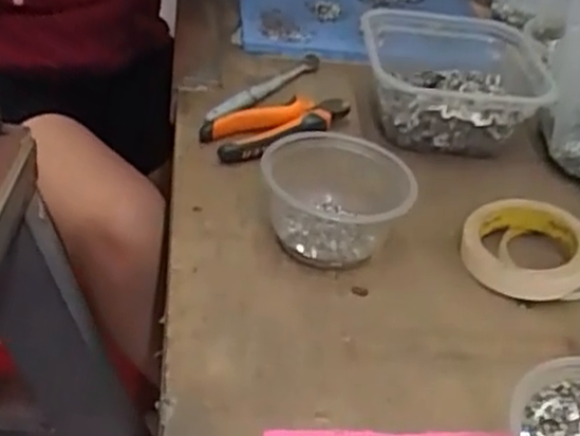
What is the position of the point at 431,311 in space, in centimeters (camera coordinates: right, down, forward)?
(10.3, 6.8, 56.4)

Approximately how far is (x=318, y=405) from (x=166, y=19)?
31.46 inches

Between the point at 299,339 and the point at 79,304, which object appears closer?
the point at 299,339

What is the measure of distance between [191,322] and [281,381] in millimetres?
78

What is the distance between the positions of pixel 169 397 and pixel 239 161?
0.849 feet

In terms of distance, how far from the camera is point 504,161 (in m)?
0.744

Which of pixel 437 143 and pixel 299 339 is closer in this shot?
pixel 299 339

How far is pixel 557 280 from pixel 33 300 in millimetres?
560

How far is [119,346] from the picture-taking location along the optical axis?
911 millimetres

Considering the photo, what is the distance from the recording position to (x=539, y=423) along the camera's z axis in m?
0.417

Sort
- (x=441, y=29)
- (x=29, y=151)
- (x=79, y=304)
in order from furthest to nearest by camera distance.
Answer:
(x=79, y=304)
(x=441, y=29)
(x=29, y=151)

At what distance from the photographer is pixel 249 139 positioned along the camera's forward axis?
2.252 feet

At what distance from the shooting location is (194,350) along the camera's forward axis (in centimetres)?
51.4

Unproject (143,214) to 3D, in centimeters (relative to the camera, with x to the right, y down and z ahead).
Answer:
(-15.1, -0.4, 81.0)

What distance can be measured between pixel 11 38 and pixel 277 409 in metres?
0.644

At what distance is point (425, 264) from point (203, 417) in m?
0.227

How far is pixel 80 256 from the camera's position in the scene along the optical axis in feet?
2.795

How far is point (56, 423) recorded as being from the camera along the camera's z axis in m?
1.044

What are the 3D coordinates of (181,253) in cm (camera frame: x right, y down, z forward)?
(-8.0, 2.6, 57.8)

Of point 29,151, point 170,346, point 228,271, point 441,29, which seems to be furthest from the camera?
point 441,29

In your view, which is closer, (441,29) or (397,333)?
(397,333)

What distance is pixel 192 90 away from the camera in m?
0.761

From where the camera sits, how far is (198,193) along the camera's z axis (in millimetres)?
642
